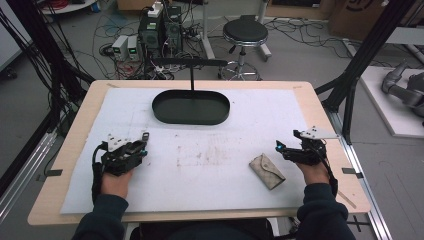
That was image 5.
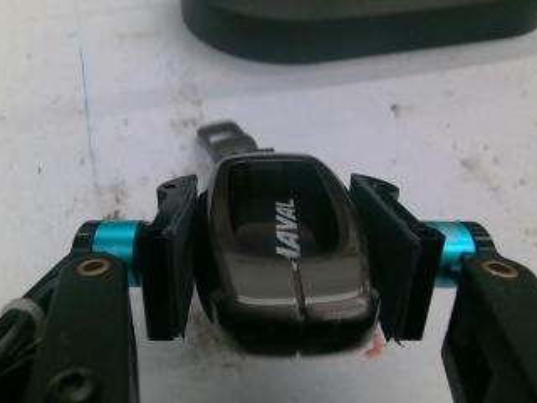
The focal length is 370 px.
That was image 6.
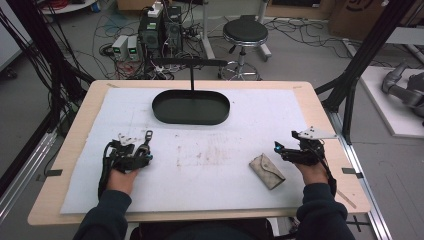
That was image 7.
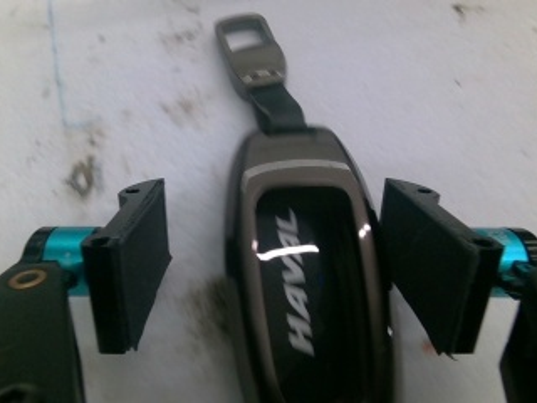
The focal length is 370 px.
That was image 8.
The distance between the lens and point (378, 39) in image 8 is 15 centimeters.
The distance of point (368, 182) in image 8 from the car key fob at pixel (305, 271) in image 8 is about 5 centimeters.
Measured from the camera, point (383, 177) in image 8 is 12 centimeters away.
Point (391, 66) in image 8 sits 15 centimeters from the camera.
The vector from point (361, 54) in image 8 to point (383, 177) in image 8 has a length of 6 centimeters.
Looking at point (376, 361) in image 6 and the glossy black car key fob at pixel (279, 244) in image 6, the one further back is point (376, 361) in image 6.
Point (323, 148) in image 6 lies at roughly 19 centimeters from the camera.
